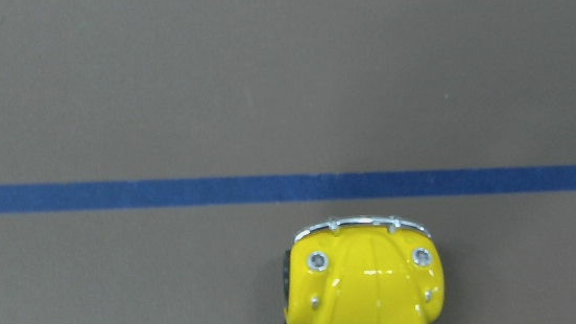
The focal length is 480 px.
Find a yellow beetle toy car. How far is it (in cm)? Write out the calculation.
Pixel: (364, 280)
Edges: (284, 282), (444, 282)
Apparent span = 444 - 284 = 160 px
Physical span ~ 4.7 cm
Distance = focal length * physical span / apparent span = 480 * 4.7 / 160 = 14.1 cm
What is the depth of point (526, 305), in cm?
19.0
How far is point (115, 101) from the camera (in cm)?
17.6
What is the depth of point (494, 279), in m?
0.19
